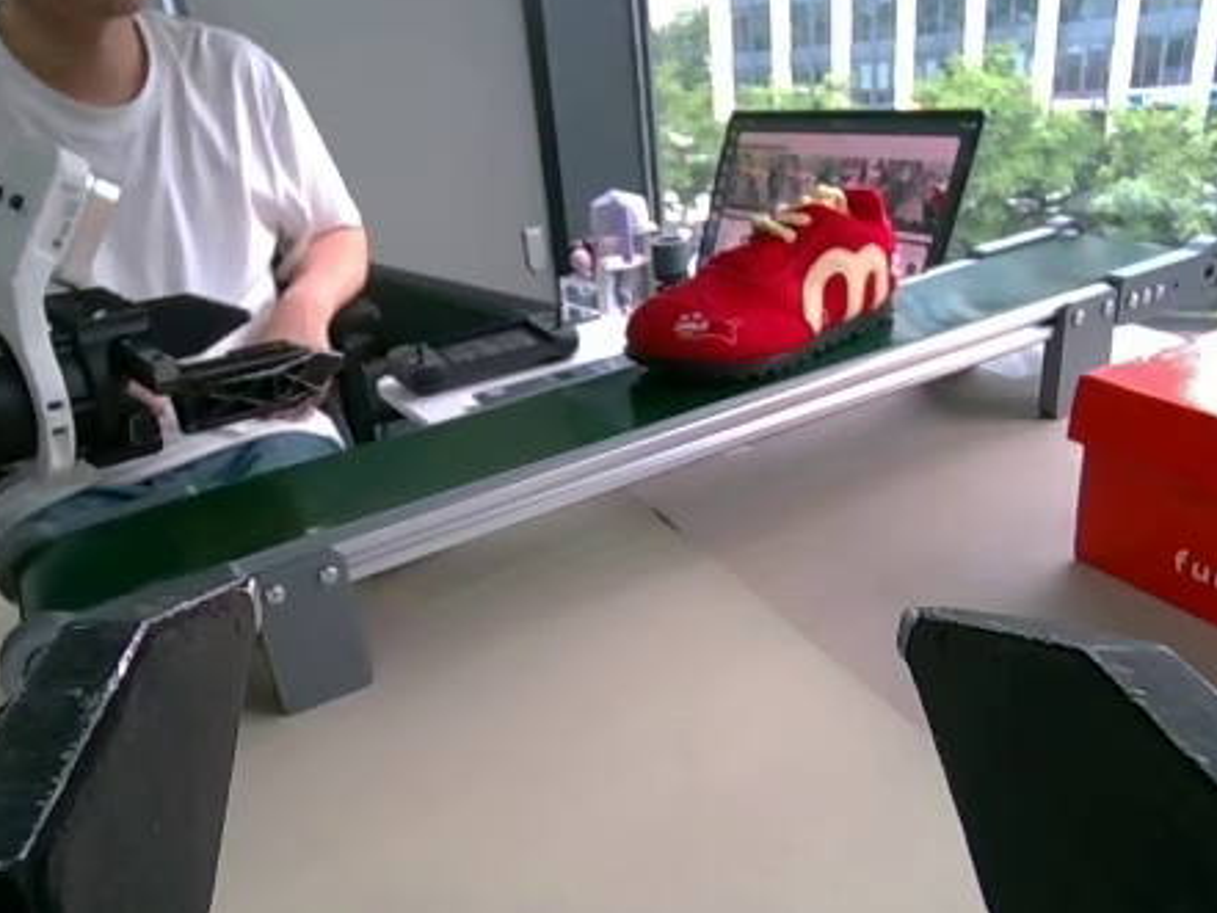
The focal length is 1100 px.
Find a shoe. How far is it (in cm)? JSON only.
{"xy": [807, 285], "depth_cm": 54.4}
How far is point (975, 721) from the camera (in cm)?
9.2
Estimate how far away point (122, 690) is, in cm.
7.1
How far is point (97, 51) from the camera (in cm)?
91.7
